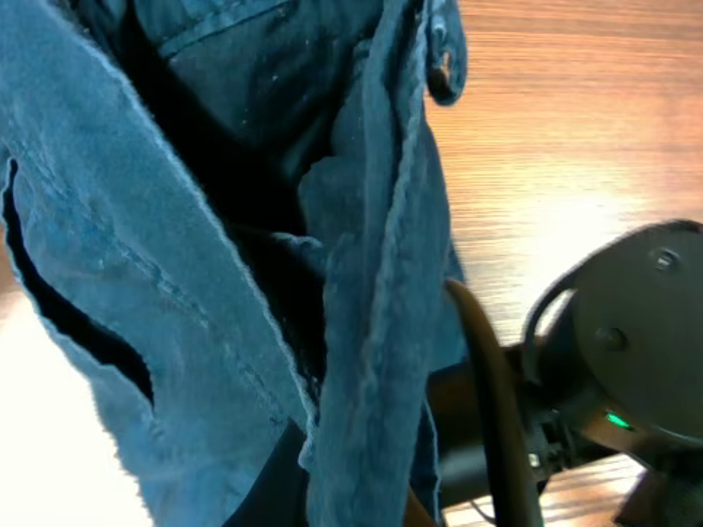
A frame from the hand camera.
In this photo, of the spot at (655,148) and the spot at (636,273), the more distant one is the spot at (655,148).
The spot at (655,148) and the spot at (678,65) are 0.081 m apart.
The distance between the camera and the spot at (573,46) comes out to 0.400 m.
